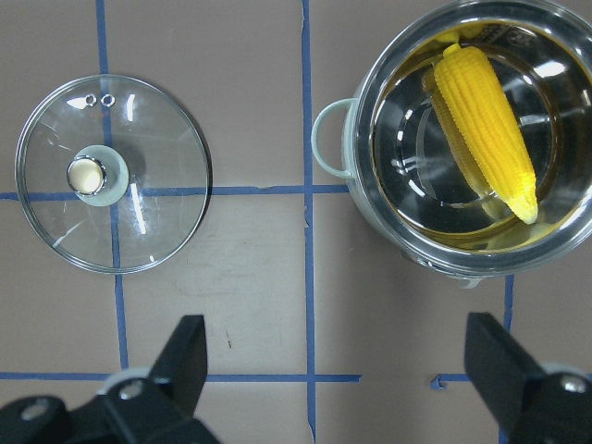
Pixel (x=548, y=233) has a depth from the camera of thirty-nine centimetres.
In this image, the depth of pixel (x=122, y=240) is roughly fifty-three centimetres.
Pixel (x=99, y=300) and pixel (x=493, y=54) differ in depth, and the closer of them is pixel (x=493, y=54).
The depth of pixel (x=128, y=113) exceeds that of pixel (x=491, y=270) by fourteen centimetres.
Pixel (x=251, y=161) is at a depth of fifty-one centimetres.
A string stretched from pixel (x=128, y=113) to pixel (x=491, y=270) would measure forty-three centimetres.
